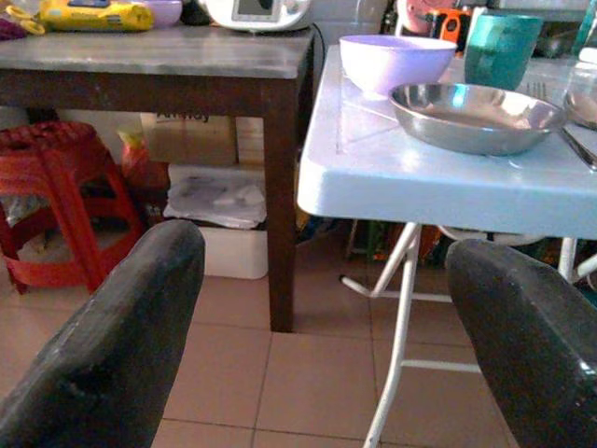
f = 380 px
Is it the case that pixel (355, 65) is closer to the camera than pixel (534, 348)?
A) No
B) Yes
A
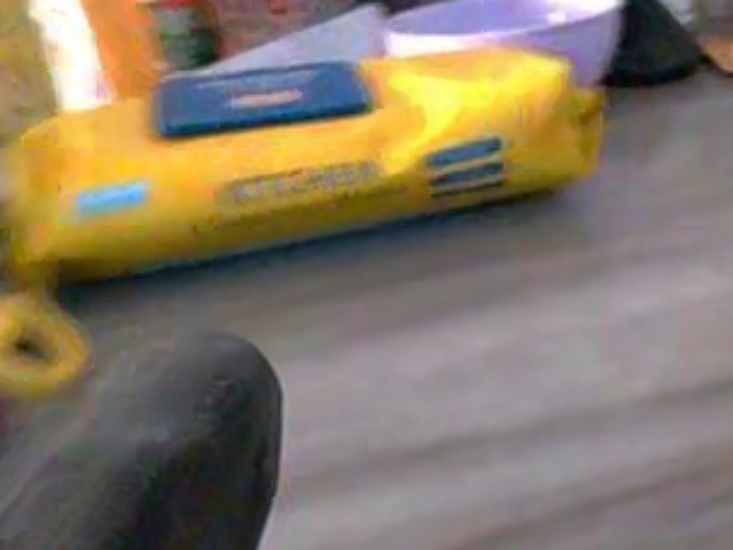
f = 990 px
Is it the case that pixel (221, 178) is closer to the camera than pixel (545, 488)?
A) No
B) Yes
A
